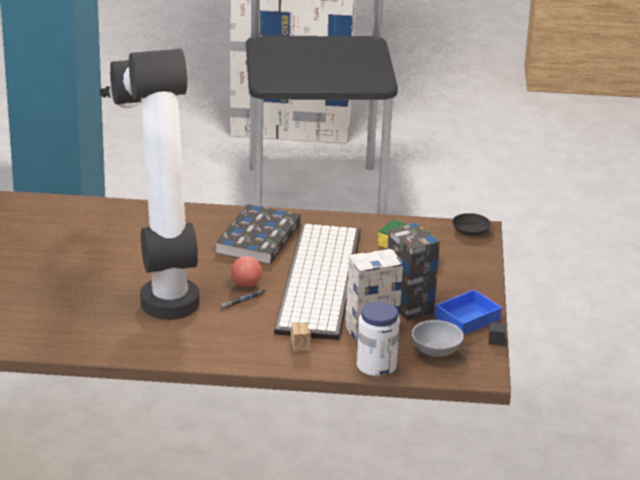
Operator: How far is the bowl seen at x=471, y=223 from me, looking through this camera (feet)?
Robot: 12.0 feet.
Operator: I'd like the distance from the camera to the tray seen at x=468, y=311. Measure in feet.
Robot: 10.9 feet.
Operator: Camera distance of the box seen at x=416, y=268 (feet)?
Robot: 10.6 feet.
Operator: Which one is closer to the lens, pixel x=216, y=197 or the block seen at x=497, y=334, in this image?
Robot: The block seen at x=497, y=334.
